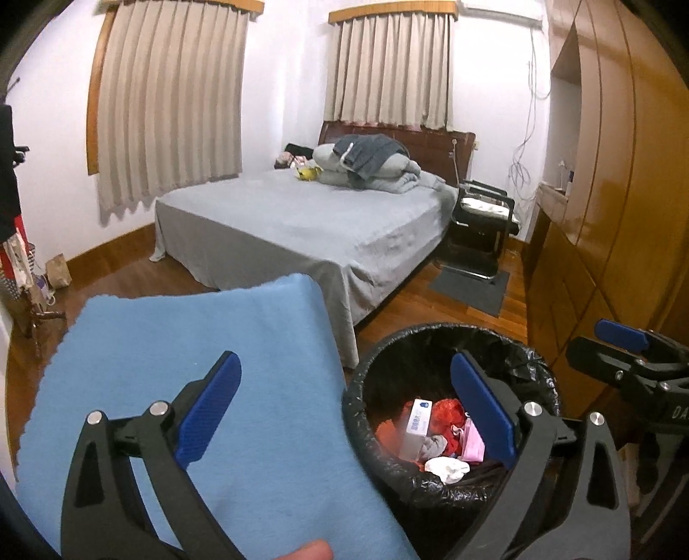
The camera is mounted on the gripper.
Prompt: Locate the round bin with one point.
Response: (435, 333)

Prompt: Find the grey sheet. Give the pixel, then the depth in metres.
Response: (309, 224), 1.0m

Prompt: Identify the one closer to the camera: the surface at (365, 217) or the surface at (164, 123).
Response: Should be the surface at (365, 217).

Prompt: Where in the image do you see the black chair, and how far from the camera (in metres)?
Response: (482, 215), 1.5m

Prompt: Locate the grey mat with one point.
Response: (470, 285)

